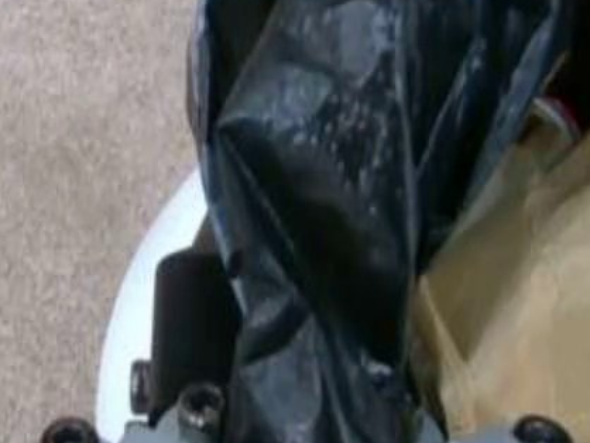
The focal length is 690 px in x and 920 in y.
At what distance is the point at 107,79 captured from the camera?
0.588 m

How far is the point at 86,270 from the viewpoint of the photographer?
1.662 feet

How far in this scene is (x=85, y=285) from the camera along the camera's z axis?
50.0cm

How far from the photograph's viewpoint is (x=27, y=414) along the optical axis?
44.5 centimetres

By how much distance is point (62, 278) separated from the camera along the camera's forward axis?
1.625 feet

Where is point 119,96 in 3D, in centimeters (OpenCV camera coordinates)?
(-15.3, -8.1, 58.5)

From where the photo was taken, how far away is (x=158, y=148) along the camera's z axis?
0.578m

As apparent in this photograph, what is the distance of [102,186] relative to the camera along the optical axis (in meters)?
0.541

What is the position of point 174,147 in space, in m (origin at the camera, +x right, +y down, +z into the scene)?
(-0.104, -0.047, 0.584)

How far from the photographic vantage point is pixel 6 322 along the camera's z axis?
0.465 meters

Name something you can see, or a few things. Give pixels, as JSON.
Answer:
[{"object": "black bag", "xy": [319, 158]}]
